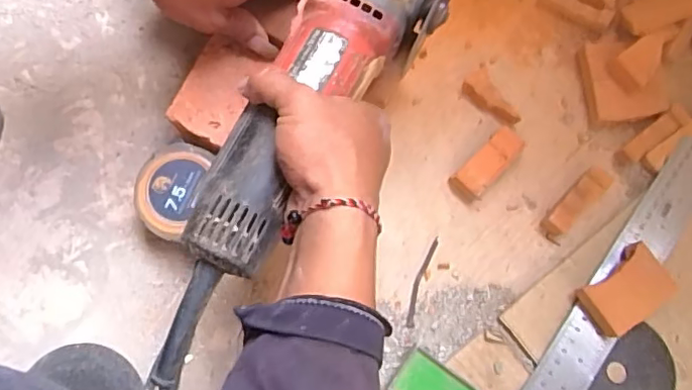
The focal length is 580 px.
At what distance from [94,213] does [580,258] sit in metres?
0.39

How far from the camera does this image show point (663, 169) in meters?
0.47

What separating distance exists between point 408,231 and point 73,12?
0.34 metres

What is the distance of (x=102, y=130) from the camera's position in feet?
1.58

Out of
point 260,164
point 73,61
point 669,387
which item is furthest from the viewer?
point 73,61

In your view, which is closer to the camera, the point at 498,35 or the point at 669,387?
the point at 669,387

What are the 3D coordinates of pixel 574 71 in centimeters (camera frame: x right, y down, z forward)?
(19.2, -10.4, 48.7)

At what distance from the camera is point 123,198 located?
0.47 m

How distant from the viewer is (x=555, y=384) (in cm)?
43.2

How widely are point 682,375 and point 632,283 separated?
8.4cm

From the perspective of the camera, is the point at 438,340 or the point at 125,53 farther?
the point at 125,53

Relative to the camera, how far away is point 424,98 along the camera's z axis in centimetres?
48.7

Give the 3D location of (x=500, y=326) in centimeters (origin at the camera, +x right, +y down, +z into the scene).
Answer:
(11.8, 10.0, 44.3)

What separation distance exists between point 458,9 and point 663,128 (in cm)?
19.2

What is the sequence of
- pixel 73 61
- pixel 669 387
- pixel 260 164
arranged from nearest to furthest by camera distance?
pixel 260 164 → pixel 669 387 → pixel 73 61

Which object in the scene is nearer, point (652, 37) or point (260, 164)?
point (260, 164)

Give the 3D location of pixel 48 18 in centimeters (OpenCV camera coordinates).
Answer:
(-25.6, -15.2, 50.1)

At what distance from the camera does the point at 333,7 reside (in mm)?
362

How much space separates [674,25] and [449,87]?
0.600 ft

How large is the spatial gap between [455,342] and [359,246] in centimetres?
19.8

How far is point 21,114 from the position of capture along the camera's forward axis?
484 millimetres

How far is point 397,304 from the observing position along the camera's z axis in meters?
0.45

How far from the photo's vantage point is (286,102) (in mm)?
316
